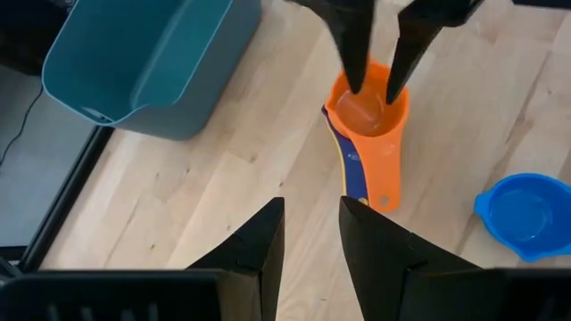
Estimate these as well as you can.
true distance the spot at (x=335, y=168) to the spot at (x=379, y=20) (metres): 0.190
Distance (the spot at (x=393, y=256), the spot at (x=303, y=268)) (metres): 0.263
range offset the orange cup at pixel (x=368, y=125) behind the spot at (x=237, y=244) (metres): 0.215
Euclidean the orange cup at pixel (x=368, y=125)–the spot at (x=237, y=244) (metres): 0.240
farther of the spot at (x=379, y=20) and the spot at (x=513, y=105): spot at (x=379, y=20)
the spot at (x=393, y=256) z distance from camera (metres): 0.066
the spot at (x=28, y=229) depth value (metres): 0.455
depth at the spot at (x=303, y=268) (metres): 0.311
